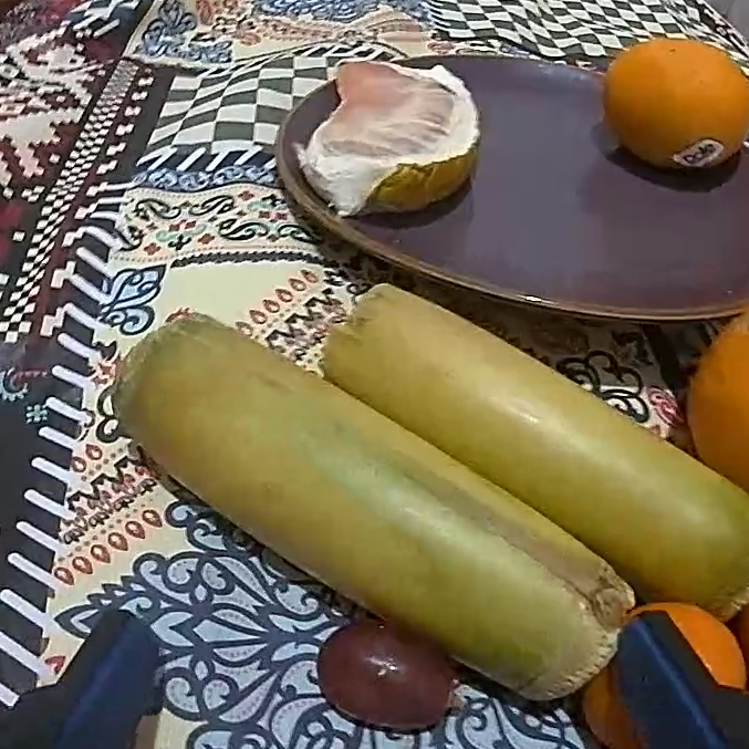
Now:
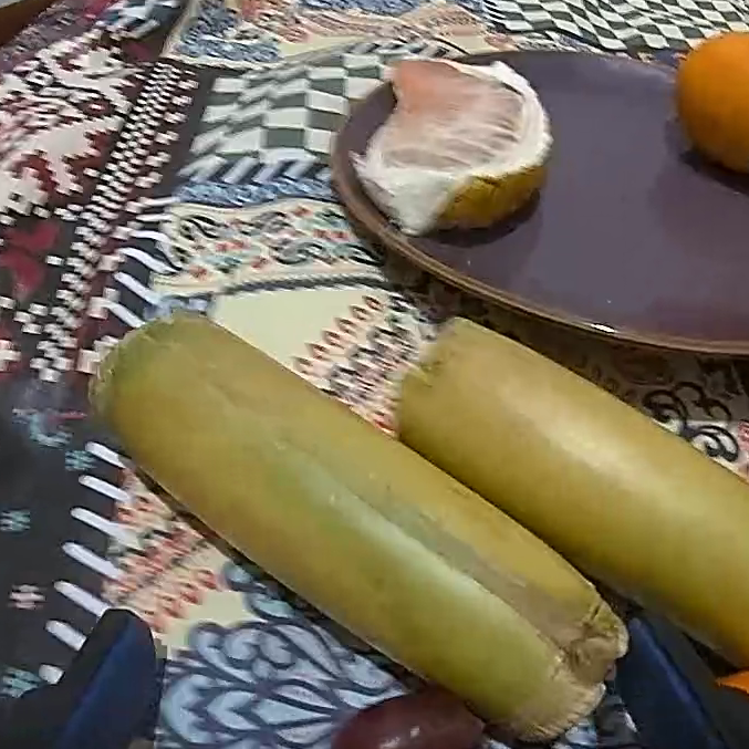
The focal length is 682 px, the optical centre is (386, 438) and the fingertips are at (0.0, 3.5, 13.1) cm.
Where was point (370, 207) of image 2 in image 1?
[308, 191]
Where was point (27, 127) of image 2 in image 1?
out of view
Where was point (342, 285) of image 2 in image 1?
[281, 260]
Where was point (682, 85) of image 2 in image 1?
[608, 87]
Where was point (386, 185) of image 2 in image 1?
[324, 172]
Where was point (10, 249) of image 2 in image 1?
out of view
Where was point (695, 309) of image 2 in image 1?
[611, 283]
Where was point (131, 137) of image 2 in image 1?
[92, 128]
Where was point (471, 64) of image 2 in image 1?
[412, 67]
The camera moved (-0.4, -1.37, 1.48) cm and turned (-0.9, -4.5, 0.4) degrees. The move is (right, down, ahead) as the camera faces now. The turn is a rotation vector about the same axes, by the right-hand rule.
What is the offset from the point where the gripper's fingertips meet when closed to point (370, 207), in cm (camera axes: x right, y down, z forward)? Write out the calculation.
In image 1: (308, 191)
Lens distortion: too large to triangulate
Depth ≈ 18.1 cm
Right of the camera ≈ -0.5 cm
Down from the camera ≈ -6.4 cm
Offset = (right, down, depth) − fingertips = (-0.5, -6.4, 18.1) − (0.0, 3.5, 13.1) = (-0.5, -9.9, 5.0) cm
Between the fingers? no
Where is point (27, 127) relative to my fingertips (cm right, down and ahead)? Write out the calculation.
In image 1: out of view, so can't triangulate
Depth ≈ 19.8 cm
Right of the camera ≈ -12.7 cm
Down from the camera ≈ -10.9 cm
Offset = (right, down, depth) − fingertips = (-12.7, -10.9, 19.8) − (0.0, 3.5, 13.1) = (-12.7, -14.4, 6.7) cm
Between the fingers? no
